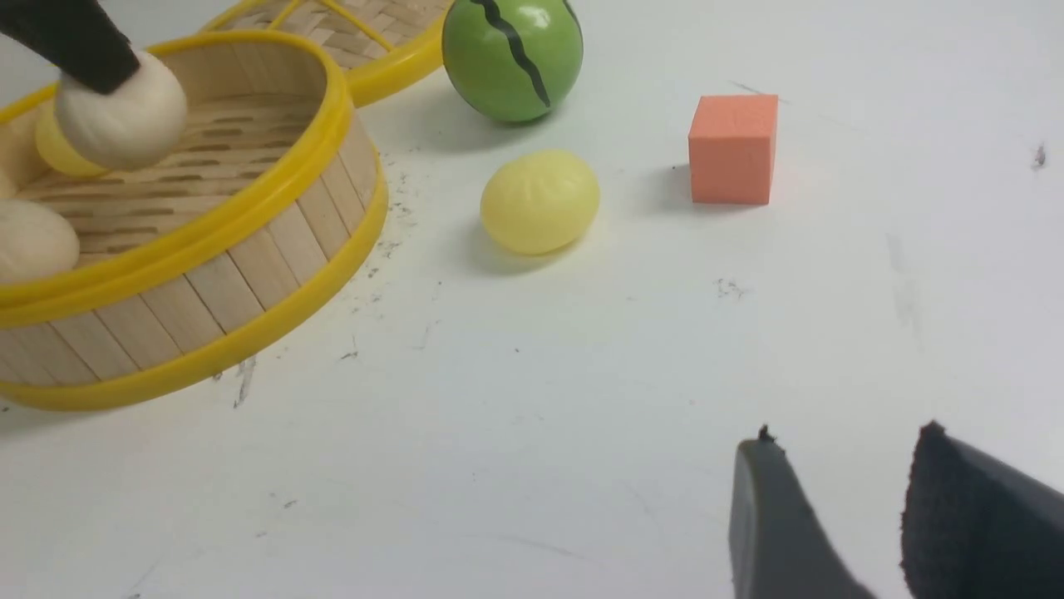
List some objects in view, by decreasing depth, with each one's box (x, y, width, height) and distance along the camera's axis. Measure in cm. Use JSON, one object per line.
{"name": "yellow bun", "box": [35, 102, 71, 75], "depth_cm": 39.9}
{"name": "green striped ball", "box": [442, 0, 142, 122], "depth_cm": 36.5}
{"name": "yellow bun", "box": [480, 150, 120, 105], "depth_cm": 30.9}
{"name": "yellow bamboo steamer basket", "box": [0, 31, 387, 379], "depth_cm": 30.2}
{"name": "orange cube block", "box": [688, 95, 90, 110], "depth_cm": 29.9}

